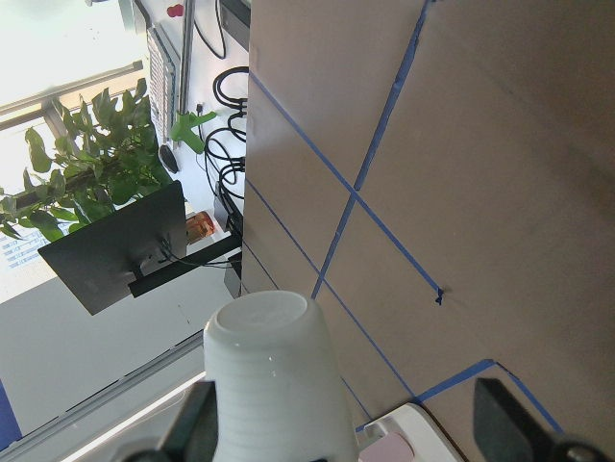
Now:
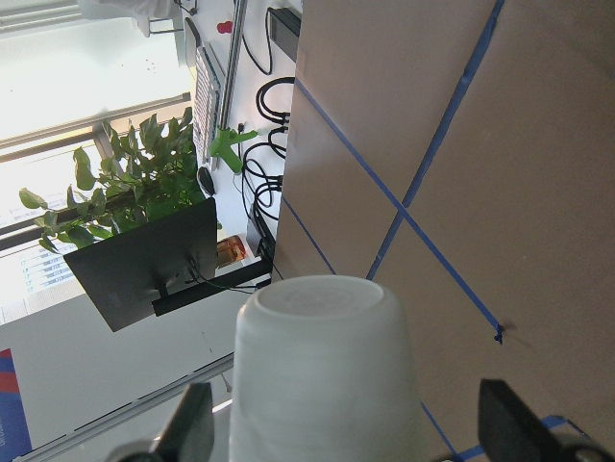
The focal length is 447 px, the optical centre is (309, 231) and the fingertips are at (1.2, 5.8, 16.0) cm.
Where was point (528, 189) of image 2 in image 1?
[452, 179]
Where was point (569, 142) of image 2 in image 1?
[480, 143]
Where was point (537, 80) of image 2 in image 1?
[453, 91]
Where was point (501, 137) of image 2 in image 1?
[428, 135]
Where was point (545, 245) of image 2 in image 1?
[469, 224]
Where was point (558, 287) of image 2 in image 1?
[481, 257]
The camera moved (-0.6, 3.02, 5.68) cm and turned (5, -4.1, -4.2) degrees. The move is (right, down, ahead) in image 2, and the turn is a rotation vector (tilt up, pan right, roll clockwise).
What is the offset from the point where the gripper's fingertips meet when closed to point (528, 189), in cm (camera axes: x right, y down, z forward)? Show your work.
Same point in image 1: (452, 179)
Lens distortion: small
With the camera's turn undone = (452, 179) rotated by (-5, 4.1, 4.2) degrees = (489, 229)
Parallax in y = 229 − 189 = 40 px
Pixels from centre = 229 − 231 = -2 px
Depth = (focal length × move down − pixels from centre × move ahead) ÷ parallax = (447 × 3.02 − (-2) × 5.68) ÷ 40 = (1349.94 − (-11.36)) ÷ 40 = 1361.3 ÷ 40 = 34.0 cm
Right of the camera = (x − centre x) × depth ÷ focal length = (528 − 309) × 34.0 ÷ 447 = 16.7 cm
Down from the camera = (y − centre y) × depth ÷ focal length = (189 − 231) × 34.0 ÷ 447 = -3.2 cm
From the fingertips = (right, down, depth) − fingertips = (16.7, -3.2, 34.0) − (1.2, 5.8, 16.0) = (15.5, -9.0, 18.0) cm
Between the fingers? no
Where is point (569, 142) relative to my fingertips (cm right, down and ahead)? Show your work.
Same point in image 1: (480, 143)
Lens distortion: small
With the camera's turn undone = (480, 143) rotated by (-5, 4.1, 4.2) degrees = (520, 195)
Parallax in y = 195 − 142 = 53 px
Pixels from centre = 195 − 231 = -36 px
Depth = (focal length × move down − pixels from centre × move ahead) ÷ parallax = (447 × 3.02 − (-36) × 5.68) ÷ 53 = (1349.94 − (-204.48)) ÷ 53 = 1554.42 ÷ 53 = 29.3 cm
Right of the camera = (x − centre x) × depth ÷ focal length = (569 − 309) × 29.3 ÷ 447 = 17.0 cm
Down from the camera = (y − centre y) × depth ÷ focal length = (142 − 231) × 29.3 ÷ 447 = -5.8 cm
From the fingertips = (right, down, depth) − fingertips = (17.0, -5.8, 29.3) − (1.2, 5.8, 16.0) = (15.8, -11.6, 13.3) cm
Between the fingers? no
